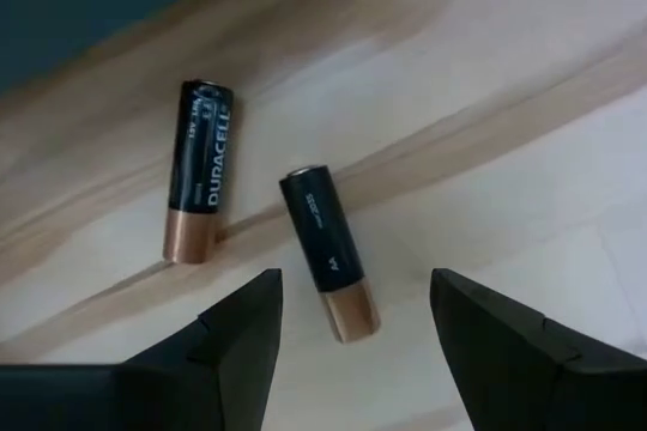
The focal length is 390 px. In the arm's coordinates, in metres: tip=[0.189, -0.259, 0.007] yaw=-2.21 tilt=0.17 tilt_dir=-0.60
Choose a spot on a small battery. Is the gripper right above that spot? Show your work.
Small battery: pixel (309, 192)
Going straight down, the gripper lands at: (354, 280)
Gap right in the picture ~ -0.013 m
Gap up in the picture ~ 0.026 m
Picture right, in the arm's axes = (cos(yaw), sin(yaw)) = (cos(-2.21), sin(-2.21)) = (-0.597, -0.803)
Picture up, in the arm's axes = (-sin(yaw), cos(yaw)) = (0.803, -0.597)
Move = gap right * picture right + gap up * picture up = -0.013 * (-0.597, -0.803) + 0.026 * (0.803, -0.597) = (0.029, -0.005) m
Goal = tip + move = (0.189, -0.259) + (0.029, -0.005) = (0.218, -0.264) m
Distance to move = sqrt(0.029**2 + (-0.005)**2) = 0.029 m
Lined up (within 0.02 m)? 0.029 >= 0.02, so no
